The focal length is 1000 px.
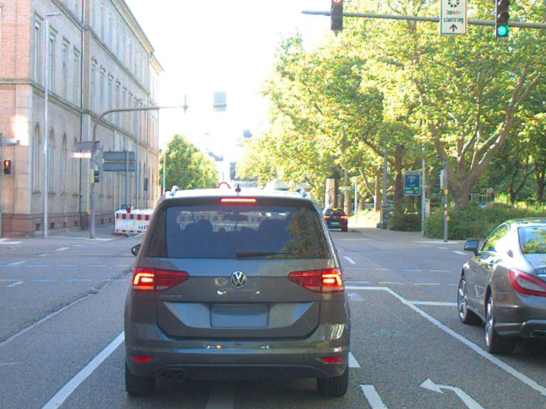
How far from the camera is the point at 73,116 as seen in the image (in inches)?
1941

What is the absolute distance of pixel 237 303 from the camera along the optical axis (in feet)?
23.8

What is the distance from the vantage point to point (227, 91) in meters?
43.3

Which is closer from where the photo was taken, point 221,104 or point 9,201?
point 9,201

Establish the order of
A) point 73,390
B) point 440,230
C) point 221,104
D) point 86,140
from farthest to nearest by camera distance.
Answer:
point 86,140
point 440,230
point 221,104
point 73,390

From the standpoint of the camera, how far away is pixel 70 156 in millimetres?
43208

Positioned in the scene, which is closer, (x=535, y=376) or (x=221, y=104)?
(x=535, y=376)

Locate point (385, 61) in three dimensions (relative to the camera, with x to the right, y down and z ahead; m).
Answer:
(5.11, -6.15, 45.13)

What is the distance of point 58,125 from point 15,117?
591 cm

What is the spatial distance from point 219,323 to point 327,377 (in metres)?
1.06

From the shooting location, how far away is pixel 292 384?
8.30 meters

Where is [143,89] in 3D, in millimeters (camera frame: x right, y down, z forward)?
(-10180, -8660, 78090)

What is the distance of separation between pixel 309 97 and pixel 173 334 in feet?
196

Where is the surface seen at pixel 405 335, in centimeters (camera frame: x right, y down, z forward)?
(156, 148, 1182)

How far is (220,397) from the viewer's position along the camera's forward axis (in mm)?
7698

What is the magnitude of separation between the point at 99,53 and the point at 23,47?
1643cm

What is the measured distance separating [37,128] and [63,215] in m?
5.86

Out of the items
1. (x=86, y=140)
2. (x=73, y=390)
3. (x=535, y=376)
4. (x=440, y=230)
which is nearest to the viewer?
(x=73, y=390)

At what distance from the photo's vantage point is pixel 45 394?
7.92 m

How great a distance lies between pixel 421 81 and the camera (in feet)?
154

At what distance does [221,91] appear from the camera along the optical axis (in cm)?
4332

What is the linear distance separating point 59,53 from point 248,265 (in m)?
40.2

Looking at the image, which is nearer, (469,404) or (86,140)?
(469,404)
